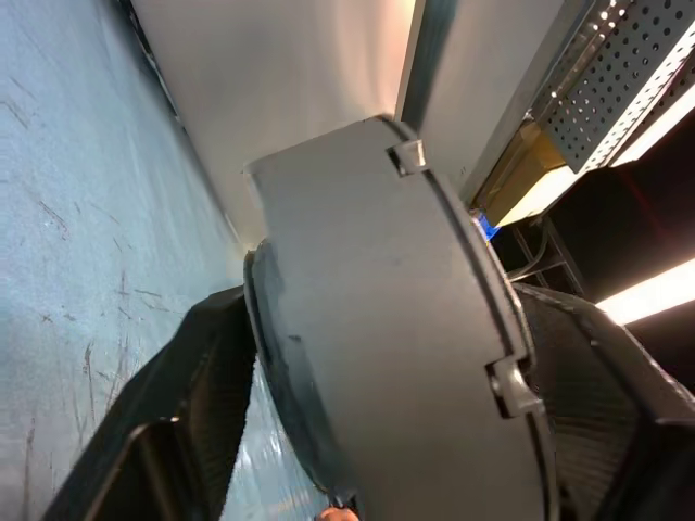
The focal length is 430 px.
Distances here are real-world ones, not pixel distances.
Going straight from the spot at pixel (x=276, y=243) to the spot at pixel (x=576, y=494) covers six centimetres.
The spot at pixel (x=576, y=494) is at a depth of seven centimetres.
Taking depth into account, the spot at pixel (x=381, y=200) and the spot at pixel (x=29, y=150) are seventeen centimetres apart.
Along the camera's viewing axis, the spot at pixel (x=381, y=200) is eight centimetres out.
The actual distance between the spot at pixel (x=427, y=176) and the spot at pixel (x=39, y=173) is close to seventeen centimetres.
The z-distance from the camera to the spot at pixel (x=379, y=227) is seven centimetres.
